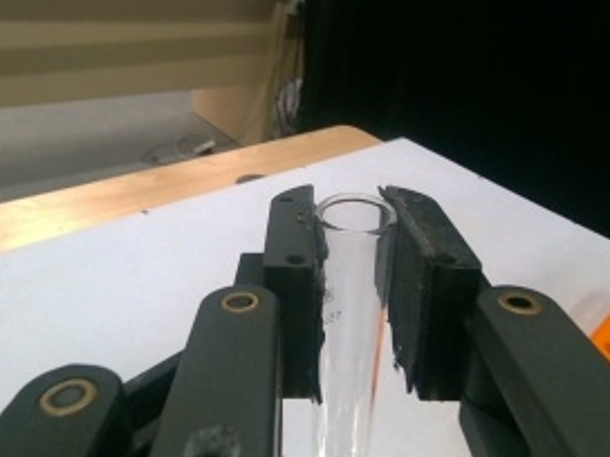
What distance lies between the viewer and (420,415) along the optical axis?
303 millimetres

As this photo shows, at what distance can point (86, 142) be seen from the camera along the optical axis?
1929 millimetres

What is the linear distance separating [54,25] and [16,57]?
13.7 cm

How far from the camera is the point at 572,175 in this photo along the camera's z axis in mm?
1122

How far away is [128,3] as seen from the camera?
1.438 meters

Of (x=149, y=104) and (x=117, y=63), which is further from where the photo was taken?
(x=149, y=104)

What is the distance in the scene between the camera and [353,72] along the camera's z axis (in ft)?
4.905

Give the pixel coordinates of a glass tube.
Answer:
(348,312)

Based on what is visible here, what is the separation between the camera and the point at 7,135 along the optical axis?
1.866 metres

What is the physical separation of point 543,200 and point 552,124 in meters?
0.184

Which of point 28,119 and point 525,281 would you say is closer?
point 525,281

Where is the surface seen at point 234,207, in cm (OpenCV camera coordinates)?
(-6.8, -2.1, 46.8)

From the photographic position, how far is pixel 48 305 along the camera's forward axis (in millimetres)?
326

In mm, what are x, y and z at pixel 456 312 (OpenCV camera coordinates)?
(25, 14, 80)

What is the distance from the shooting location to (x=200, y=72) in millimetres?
1732

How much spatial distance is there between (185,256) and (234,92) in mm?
1812

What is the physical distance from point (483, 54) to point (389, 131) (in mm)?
384

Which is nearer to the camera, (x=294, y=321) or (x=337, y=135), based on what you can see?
(x=294, y=321)
